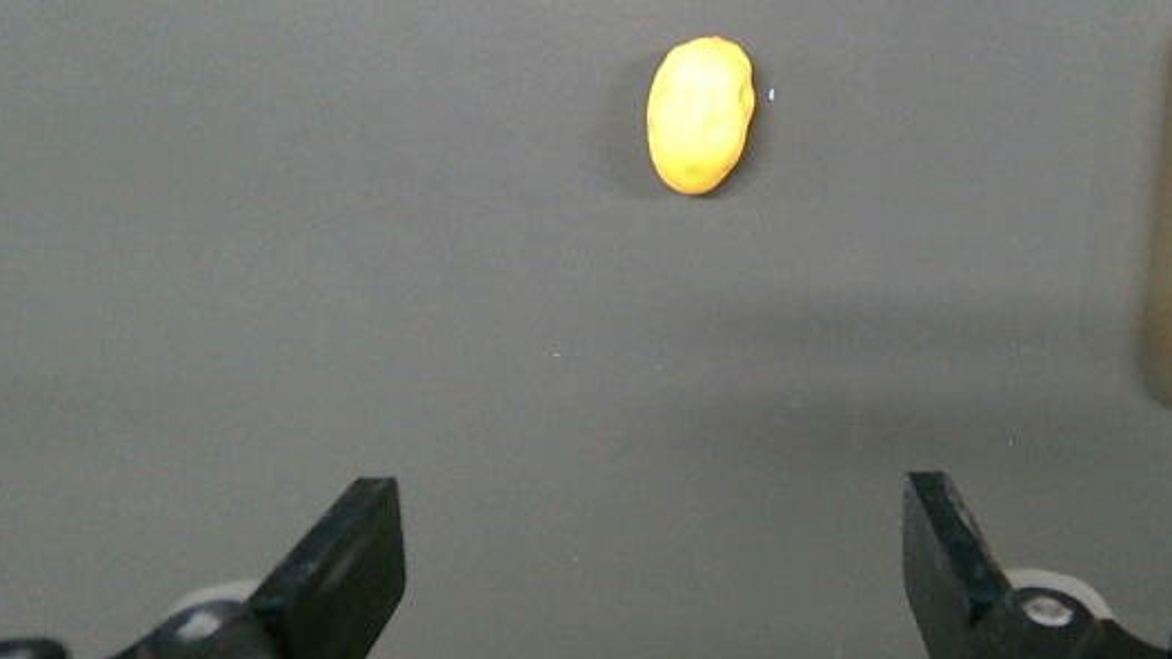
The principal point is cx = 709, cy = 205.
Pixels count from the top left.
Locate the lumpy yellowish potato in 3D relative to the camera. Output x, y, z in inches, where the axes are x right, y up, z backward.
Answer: [-0.2, 2.4, -19.3]
